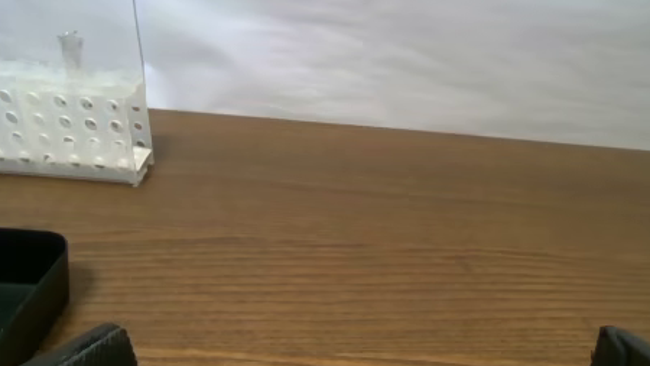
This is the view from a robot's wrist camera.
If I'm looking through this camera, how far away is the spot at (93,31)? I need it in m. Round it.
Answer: Roughly 0.59 meters from the viewpoint.
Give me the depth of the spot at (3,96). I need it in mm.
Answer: The spot at (3,96) sits about 427 millimeters away.
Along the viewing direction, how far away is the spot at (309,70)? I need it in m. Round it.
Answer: Its depth is about 0.60 meters.
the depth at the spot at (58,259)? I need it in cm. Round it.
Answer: Looks like 31 centimeters.
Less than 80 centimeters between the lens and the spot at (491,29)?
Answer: yes
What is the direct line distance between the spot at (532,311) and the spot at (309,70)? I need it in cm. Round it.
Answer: They're about 39 centimeters apart.
